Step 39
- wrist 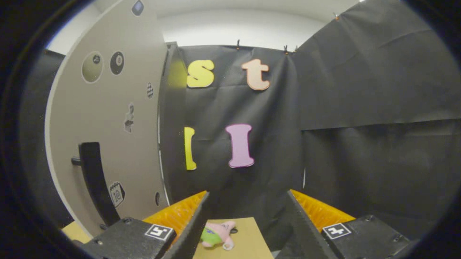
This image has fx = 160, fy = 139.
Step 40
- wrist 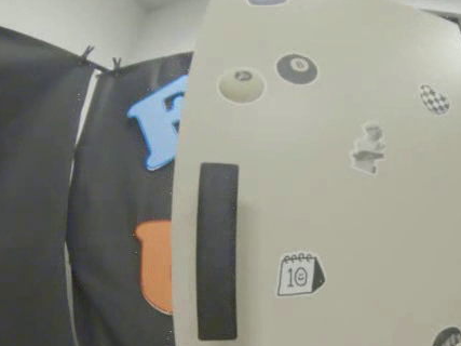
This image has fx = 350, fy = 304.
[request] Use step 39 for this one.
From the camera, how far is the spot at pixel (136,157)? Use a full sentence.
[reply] From where the picture was taken, the spot at pixel (136,157) is about 29.1 cm away.
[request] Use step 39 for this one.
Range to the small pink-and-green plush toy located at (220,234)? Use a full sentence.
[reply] The camera sees the small pink-and-green plush toy located at (220,234) at a depth of 52.6 cm.
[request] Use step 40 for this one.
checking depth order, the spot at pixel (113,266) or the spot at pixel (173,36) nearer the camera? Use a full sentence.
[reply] Of the spot at pixel (173,36) and the spot at pixel (113,266), the one nearer the lens is the spot at pixel (113,266).
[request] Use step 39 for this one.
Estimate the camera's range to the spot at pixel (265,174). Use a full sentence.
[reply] Along the camera's viewing axis, the spot at pixel (265,174) is 92.6 cm out.
